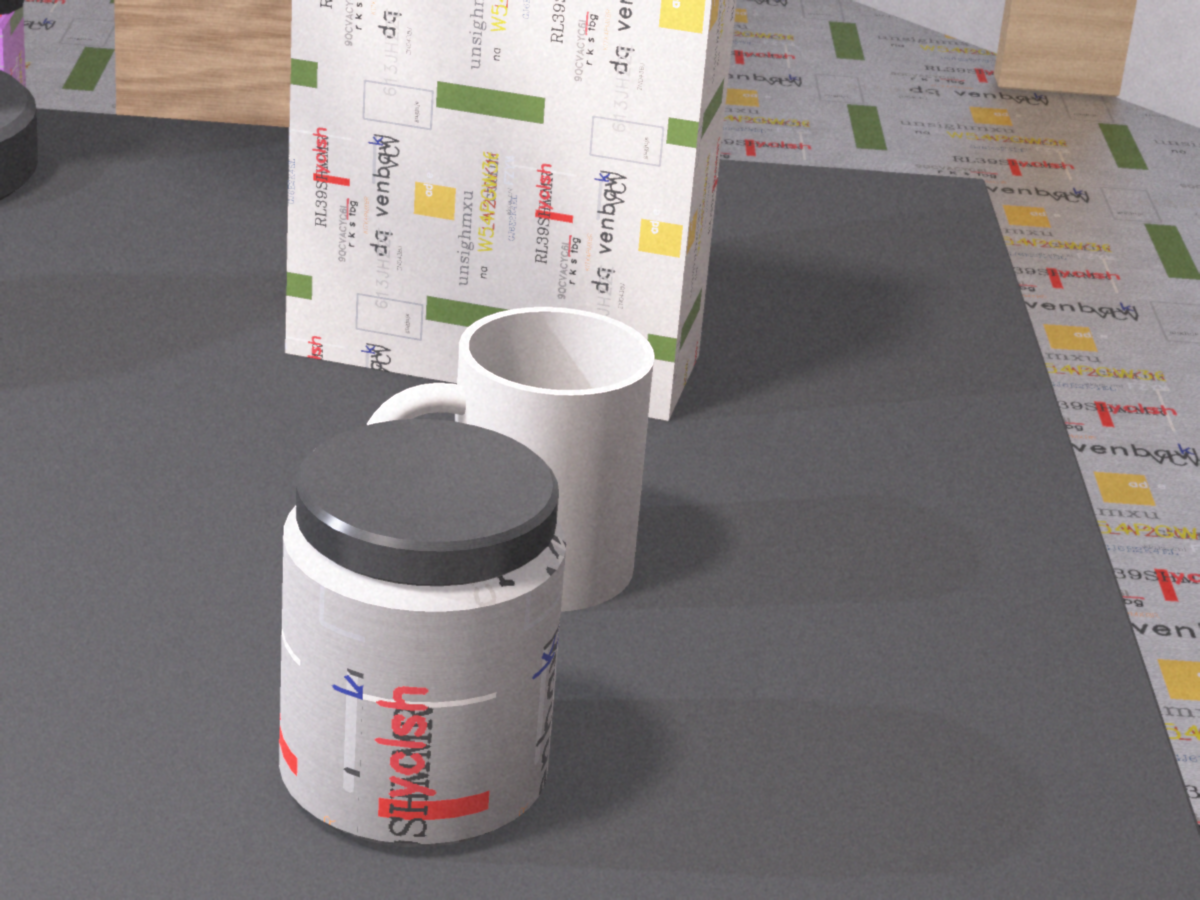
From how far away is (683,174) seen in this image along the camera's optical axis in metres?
0.97

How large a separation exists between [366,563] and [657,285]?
307mm

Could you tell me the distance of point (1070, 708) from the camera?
86.0 cm

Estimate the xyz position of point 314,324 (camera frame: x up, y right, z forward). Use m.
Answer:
(0.052, -0.118, 1.038)

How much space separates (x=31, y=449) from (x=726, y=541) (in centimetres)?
26.8

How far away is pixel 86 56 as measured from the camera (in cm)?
338.4

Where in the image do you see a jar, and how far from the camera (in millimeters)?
(420, 631), 720 millimeters

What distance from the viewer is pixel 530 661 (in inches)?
29.35

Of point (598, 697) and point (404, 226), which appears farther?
point (404, 226)

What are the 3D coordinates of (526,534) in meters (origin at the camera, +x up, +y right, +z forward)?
(-0.024, -0.021, 0.725)

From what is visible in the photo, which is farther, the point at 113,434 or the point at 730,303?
the point at 730,303

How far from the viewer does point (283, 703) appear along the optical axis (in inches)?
30.22

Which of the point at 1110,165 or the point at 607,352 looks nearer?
the point at 607,352

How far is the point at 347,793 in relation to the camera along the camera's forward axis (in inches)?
29.64

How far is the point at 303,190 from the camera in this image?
101.1 cm

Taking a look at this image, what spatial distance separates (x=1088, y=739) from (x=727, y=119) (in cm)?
257.4

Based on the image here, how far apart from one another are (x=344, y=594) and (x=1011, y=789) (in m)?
0.24

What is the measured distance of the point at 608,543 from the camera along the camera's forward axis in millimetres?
885
